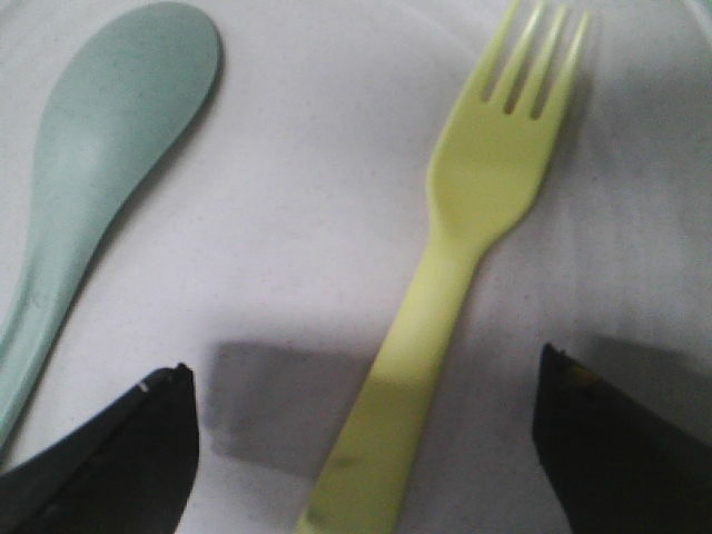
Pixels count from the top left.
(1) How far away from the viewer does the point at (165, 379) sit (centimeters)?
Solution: About 10.5 centimeters
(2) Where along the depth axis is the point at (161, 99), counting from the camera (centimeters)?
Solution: About 12.9 centimeters
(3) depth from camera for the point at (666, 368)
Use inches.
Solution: About 4.9 inches
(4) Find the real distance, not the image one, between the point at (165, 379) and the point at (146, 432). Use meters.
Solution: About 0.013 meters
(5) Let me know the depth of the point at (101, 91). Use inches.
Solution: About 5.0 inches
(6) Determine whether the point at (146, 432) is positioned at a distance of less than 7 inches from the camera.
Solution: Yes
